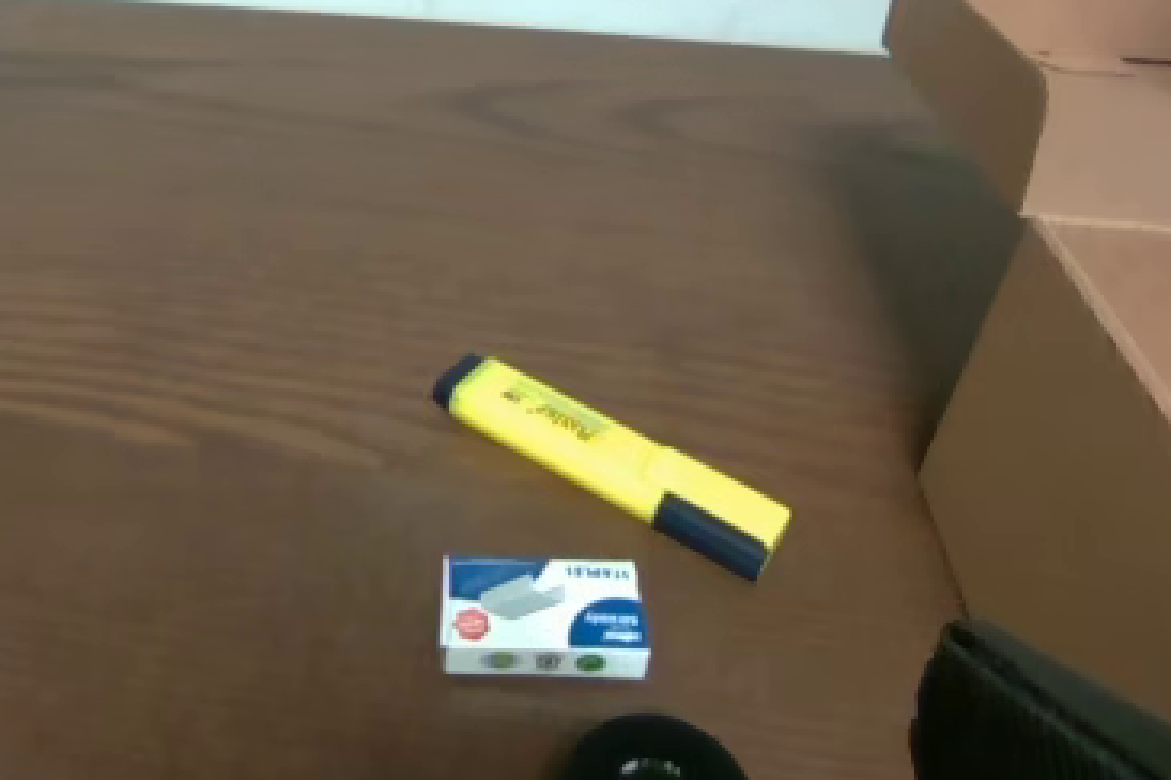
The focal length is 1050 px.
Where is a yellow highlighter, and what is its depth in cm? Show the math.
Position in the image: (668, 492)
Opposite edges: (451, 370), (775, 547)
Size in the image = √((775 − 451)² + (547 − 370)²) = 369 px
Physical size ≈ 11.3 cm
Distance = focal length × physical size ÷ size in the image = 1050 × 11.3 ÷ 369 = 32.2 cm
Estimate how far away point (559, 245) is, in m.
0.431
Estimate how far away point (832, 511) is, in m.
0.320
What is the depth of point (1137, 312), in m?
0.289
